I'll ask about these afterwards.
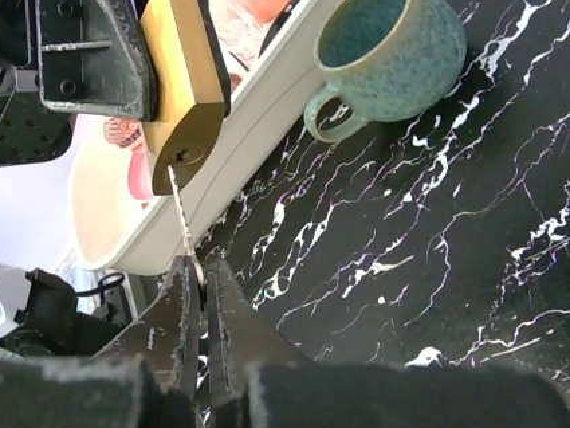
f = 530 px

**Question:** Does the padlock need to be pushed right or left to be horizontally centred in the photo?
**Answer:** Right.

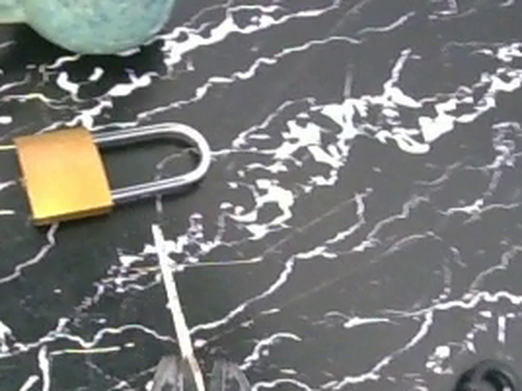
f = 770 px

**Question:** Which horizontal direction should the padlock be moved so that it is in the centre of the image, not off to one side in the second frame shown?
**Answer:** Right.

